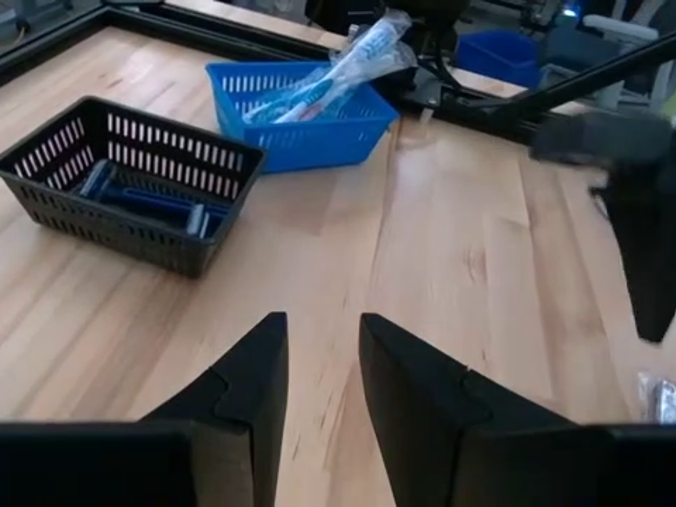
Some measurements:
Q: Which direction, right or left, gets the blue bin located at (328,141) over to the black bin located at (182,162)?
A: Left
Q: Based on the photo, is the black bin located at (182,162) narrow enough to grip with fingers that open to 10 inches?
A: Yes
